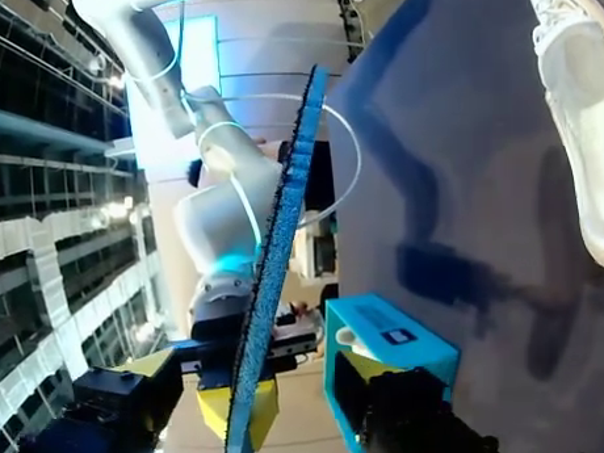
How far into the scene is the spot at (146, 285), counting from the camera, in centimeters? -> 620.6 cm
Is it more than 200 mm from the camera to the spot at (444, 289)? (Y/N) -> Y
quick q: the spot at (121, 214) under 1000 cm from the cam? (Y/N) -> Y
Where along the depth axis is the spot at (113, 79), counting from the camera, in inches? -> 201.6 in
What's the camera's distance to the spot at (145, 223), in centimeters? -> 622.9 cm
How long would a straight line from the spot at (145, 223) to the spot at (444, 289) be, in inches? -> 281.7 in
